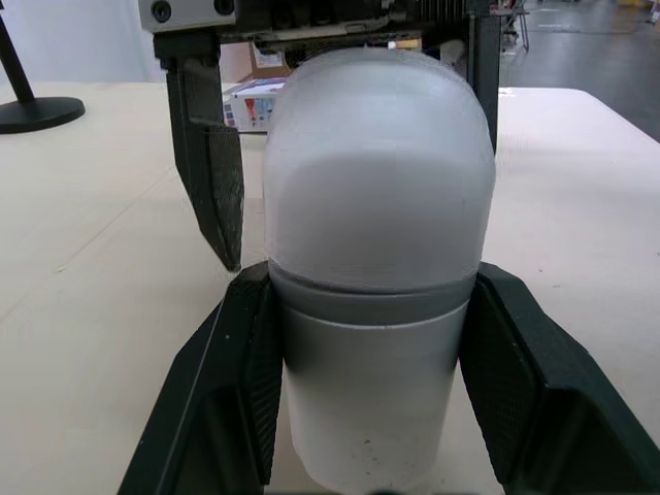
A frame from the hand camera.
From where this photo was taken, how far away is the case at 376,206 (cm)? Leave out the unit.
6
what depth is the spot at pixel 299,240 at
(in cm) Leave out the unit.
7
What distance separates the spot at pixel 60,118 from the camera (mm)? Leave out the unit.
443
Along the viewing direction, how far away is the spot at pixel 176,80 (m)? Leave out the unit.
0.11
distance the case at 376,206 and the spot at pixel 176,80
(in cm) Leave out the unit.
8
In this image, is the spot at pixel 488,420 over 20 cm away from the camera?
nope
